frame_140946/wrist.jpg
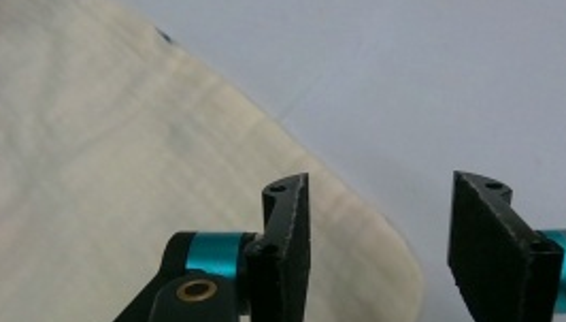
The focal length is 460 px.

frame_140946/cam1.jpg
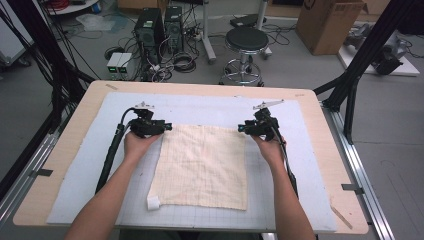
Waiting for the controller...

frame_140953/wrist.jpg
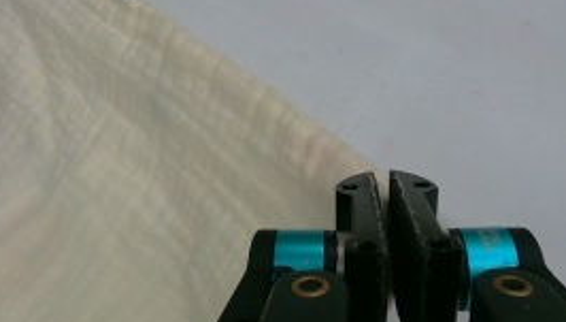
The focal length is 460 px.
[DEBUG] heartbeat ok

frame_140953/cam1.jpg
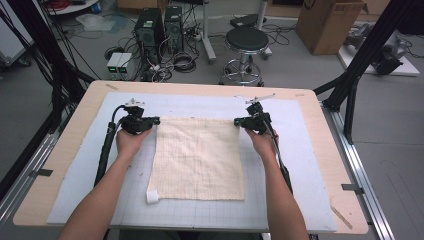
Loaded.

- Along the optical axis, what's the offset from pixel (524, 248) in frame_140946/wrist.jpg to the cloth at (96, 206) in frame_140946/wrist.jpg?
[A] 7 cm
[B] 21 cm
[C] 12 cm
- [C]
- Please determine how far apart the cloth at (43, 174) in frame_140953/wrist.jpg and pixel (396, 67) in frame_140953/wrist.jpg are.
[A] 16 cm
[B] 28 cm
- [A]
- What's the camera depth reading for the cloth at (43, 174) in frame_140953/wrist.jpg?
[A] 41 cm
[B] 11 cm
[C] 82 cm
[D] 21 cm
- [D]
